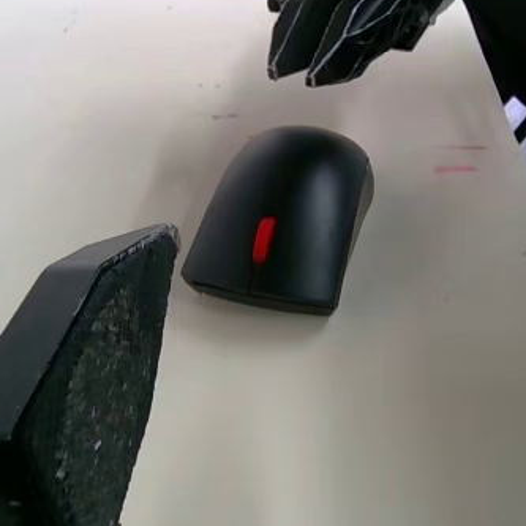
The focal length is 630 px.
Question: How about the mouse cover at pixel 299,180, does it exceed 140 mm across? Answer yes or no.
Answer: No.

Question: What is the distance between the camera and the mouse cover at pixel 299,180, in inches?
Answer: 9.4

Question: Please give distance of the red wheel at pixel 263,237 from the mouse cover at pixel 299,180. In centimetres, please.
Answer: 3.0

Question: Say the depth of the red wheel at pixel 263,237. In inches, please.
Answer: 8.7

